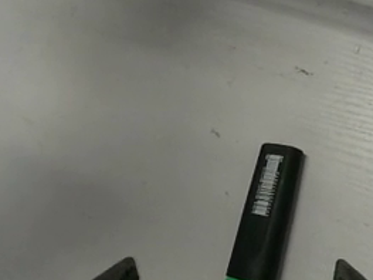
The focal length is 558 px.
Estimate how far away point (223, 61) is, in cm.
32.7
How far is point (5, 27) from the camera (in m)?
0.429
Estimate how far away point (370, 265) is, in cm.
26.9
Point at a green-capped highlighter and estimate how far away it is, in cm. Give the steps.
Position in the image: (265, 233)
Endpoints: (236, 240), (286, 251)
Size in the image = √((286 - 236)² + (251 - 240)²) = 51 px
True size ≈ 2.6 cm
Distance = focal length × true size / size in the image = 558 × 2.6 / 51 = 28.4 cm
